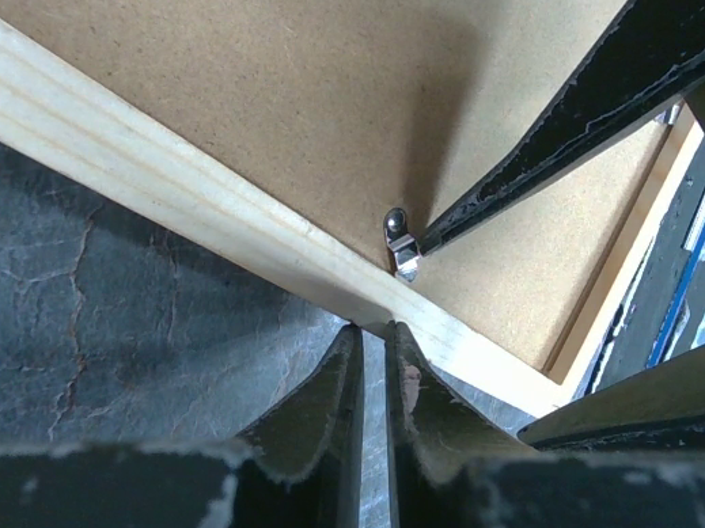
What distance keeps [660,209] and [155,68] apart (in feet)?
0.675

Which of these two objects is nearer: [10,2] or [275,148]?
[10,2]

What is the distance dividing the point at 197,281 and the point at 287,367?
3.8cm

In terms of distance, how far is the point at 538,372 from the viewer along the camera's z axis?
207 mm

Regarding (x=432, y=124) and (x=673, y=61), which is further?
(x=432, y=124)

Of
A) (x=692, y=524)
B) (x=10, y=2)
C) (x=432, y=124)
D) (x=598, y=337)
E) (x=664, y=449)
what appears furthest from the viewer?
(x=598, y=337)

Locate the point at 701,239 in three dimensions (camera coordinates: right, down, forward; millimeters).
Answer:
(200, -14, 326)

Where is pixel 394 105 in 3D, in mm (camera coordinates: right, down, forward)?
(10, -38, 139)

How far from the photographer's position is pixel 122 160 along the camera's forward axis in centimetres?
9.6

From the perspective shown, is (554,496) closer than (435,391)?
Yes

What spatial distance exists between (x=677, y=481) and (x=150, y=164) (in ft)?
0.291

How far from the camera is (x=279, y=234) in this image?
0.118 meters

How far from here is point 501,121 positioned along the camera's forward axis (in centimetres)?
16.5

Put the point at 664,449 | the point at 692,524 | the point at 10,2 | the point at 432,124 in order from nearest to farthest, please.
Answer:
1. the point at 692,524
2. the point at 10,2
3. the point at 664,449
4. the point at 432,124

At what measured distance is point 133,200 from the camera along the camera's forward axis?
9.9cm

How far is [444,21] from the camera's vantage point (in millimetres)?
140

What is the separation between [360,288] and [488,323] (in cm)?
7.2

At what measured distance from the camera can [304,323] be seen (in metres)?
0.157

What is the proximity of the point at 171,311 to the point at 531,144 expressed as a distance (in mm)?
84

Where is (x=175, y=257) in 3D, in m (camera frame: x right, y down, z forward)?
(-0.038, -0.001, 0.127)

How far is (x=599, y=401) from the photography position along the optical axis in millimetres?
140

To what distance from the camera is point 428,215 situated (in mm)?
158
